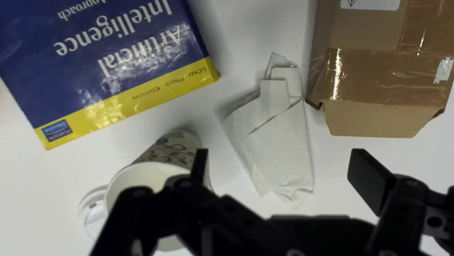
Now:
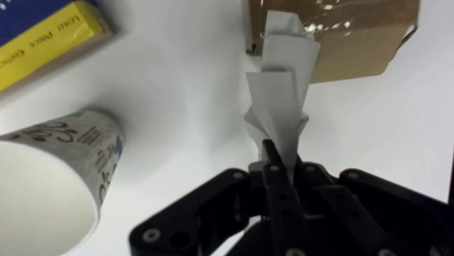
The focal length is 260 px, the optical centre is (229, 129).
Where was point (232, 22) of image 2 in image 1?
[306, 76]
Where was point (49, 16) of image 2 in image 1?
[185, 65]
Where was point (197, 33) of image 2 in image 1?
[277, 81]
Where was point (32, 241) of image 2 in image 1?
hidden
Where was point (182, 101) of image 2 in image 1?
[254, 131]
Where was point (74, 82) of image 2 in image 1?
[173, 106]
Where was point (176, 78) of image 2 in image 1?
[254, 113]
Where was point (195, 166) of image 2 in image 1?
[253, 183]
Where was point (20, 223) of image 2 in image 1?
hidden
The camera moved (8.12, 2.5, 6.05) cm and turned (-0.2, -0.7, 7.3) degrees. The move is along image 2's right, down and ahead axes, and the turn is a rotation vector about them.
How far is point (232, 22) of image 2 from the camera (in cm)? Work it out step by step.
Match in image 1: (306, 76)
Lens distortion: small
Without the rotation = (306, 76) rotated by (0.2, 0.7, -7.3) degrees = (302, 65)
Parallax in x = 302 - 232 = 70 px
Pixels from centre = 302 - 229 = 73 px
Depth = (focal length * move right - pixels from centre * move ahead) / parallax = (260 * 8.12 - 73 * 6.05) / 70 = (2111.2 - 441.65) / 70 = 1669.55 / 70 = 23.9 cm
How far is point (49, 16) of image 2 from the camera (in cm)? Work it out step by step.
Match in image 1: (185, 65)
Lens distortion: small
Without the rotation = (185, 65) rotated by (0.2, 0.7, -7.3) degrees = (180, 70)
Parallax in x = 180 - 49 = 131 px
Pixels from centre = 180 - 229 = -49 px
Depth = (focal length * move right - pixels from centre * move ahead) / parallax = (260 * 8.12 - (-49) * 6.05) / 131 = (2111.2 - (-296.45)) / 131 = 2407.65 / 131 = 18.4 cm
